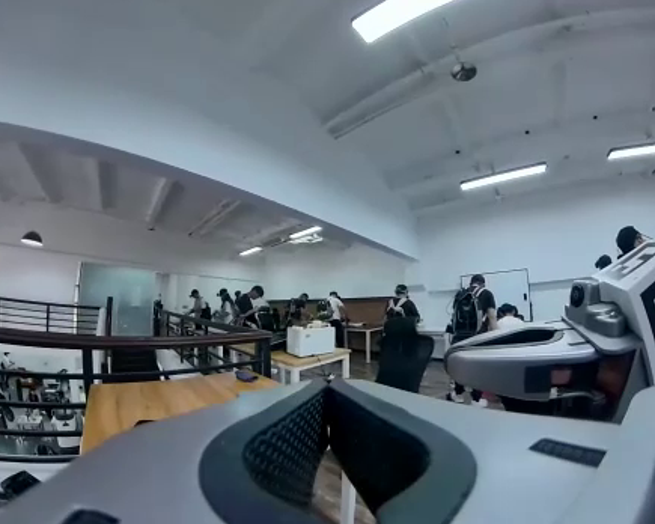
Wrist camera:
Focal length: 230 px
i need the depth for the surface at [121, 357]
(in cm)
Somewhere near 389.6 cm.
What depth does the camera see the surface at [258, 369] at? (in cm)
I'd say 175.8 cm.
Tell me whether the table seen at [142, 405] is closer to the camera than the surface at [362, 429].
no
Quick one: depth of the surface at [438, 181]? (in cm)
Roughly 359.4 cm from the viewpoint.
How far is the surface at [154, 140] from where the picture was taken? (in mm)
It's 1216 mm away.
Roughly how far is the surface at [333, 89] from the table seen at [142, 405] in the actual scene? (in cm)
It's about 318.3 cm.
